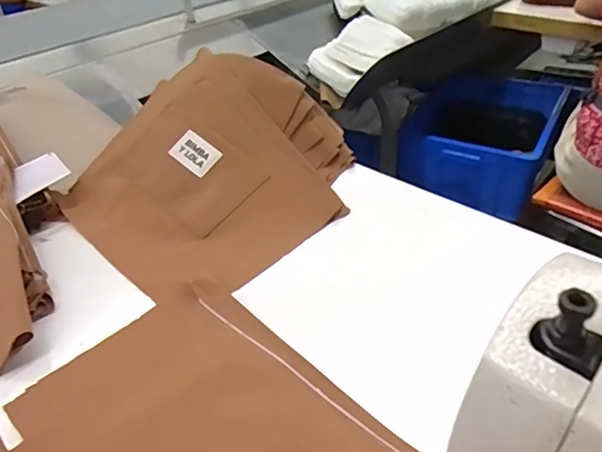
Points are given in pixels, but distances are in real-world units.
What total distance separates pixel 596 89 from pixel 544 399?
970mm

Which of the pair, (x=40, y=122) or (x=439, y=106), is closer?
(x=40, y=122)

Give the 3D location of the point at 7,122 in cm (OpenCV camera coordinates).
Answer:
(-49.7, -17.5, 83.8)

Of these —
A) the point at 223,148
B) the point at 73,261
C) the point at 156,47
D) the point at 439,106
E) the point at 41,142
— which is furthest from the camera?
the point at 439,106

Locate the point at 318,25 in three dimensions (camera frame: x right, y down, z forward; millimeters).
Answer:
(43, -483, 1191)

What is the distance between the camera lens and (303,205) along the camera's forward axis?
1.878 feet

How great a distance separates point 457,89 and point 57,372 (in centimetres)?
138.4

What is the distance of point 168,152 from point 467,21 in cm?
95.5

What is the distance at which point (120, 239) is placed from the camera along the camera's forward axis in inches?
22.20

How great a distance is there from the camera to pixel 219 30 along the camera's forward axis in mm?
1097

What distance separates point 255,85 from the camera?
64.0 cm

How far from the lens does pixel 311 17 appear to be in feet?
3.90

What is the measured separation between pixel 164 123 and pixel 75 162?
38.7 centimetres

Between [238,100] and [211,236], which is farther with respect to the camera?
[238,100]

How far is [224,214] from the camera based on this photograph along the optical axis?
564mm

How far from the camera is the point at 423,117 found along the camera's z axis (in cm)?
138.6

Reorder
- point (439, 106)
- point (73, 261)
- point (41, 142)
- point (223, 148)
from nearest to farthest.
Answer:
1. point (73, 261)
2. point (223, 148)
3. point (41, 142)
4. point (439, 106)

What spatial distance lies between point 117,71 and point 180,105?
17.89 inches

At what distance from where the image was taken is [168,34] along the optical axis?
1.05m

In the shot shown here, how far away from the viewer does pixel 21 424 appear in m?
0.39

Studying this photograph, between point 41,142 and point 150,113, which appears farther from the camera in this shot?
point 41,142

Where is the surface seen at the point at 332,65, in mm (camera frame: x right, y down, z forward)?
(67, -342, 1052)

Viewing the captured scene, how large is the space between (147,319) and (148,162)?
223mm
